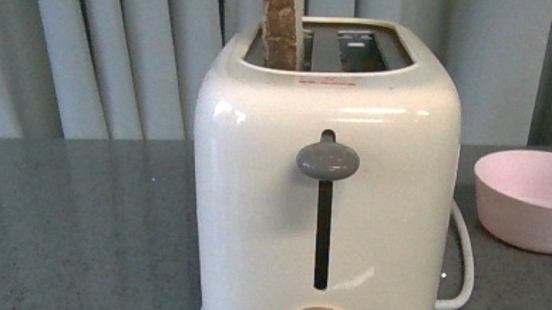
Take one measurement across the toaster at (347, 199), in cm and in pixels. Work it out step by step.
True span ≈ 11.9 cm
Edges: (197, 194), (452, 203)
Span in pixels = √((452 - 197)² + (203 - 194)²) = 255 px
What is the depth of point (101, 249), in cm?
44.2
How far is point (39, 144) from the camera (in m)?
0.649
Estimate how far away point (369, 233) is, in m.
0.253
